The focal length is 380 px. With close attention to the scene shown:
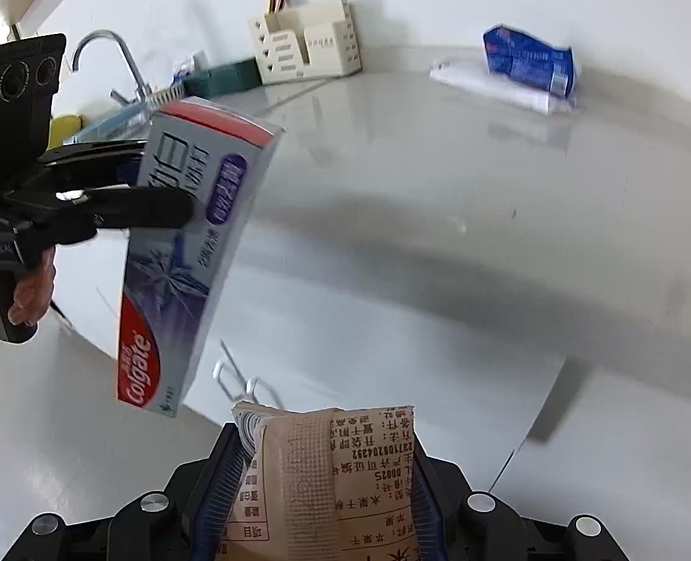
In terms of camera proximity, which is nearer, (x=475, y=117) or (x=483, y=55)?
(x=475, y=117)

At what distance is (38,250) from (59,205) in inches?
0.85

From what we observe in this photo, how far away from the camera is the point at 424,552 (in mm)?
67

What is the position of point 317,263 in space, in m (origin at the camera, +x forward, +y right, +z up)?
(0.261, -0.019, 0.012)

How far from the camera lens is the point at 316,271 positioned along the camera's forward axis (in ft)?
0.878

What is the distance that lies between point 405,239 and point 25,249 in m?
0.196

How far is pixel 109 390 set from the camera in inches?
46.76

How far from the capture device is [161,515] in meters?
0.061

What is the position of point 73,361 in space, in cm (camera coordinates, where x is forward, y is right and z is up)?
(133.3, -118.7, -31.8)

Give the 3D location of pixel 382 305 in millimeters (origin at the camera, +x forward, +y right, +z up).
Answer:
(259, 25, -17)

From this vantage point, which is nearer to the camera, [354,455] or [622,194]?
[354,455]

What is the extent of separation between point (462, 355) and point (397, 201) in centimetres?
11.5

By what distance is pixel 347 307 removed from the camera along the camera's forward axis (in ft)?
0.926

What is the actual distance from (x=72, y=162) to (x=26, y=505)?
1446 mm

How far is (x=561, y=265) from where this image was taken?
0.621 ft

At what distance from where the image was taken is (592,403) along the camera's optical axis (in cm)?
22.5

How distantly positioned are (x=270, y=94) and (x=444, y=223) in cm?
56.5

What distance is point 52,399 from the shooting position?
1.181 metres

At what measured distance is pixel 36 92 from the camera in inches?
5.46

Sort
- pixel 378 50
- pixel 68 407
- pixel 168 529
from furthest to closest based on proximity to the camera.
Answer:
pixel 68 407, pixel 378 50, pixel 168 529

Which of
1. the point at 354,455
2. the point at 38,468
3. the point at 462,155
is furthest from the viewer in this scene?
the point at 38,468

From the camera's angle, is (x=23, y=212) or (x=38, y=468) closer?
(x=23, y=212)

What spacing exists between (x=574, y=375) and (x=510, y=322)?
0.227ft
